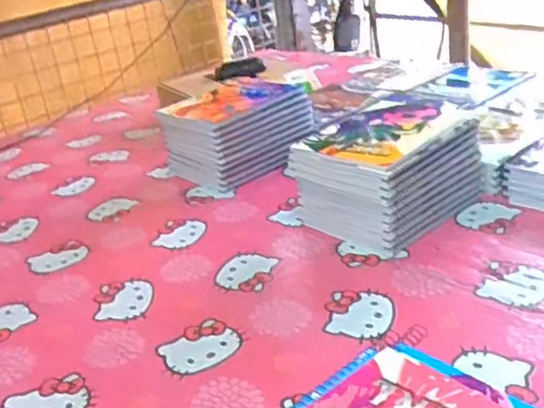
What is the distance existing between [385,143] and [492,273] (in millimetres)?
191

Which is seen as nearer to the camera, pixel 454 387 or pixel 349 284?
pixel 454 387

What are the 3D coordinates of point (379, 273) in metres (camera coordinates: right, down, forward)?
(0.123, 0.079, 0.731)

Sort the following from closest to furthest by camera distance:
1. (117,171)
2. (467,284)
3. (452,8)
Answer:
(467,284), (117,171), (452,8)

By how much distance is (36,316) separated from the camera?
75.4 cm

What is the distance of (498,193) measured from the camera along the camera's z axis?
2.810 feet

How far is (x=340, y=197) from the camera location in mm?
784

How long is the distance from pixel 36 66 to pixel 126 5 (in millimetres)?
288

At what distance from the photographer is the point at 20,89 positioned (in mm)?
1504

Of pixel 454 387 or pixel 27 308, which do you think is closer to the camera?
pixel 454 387

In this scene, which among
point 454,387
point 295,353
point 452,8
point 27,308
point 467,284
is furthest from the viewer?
point 452,8

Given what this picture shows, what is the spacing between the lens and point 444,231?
79.7 centimetres

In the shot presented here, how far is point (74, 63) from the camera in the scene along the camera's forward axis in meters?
1.60

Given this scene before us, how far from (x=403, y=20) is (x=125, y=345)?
2007 mm

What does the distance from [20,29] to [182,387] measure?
3.882 ft

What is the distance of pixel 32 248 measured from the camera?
0.92 metres

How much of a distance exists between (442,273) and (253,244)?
0.809 feet

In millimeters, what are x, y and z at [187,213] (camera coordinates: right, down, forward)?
(-126, 13, 952)

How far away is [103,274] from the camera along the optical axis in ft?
2.66

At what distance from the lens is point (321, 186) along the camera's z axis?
2.639 feet

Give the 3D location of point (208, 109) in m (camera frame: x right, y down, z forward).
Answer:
(-0.099, -0.148, 1.001)

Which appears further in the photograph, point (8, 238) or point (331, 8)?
point (331, 8)

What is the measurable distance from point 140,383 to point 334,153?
34.7cm
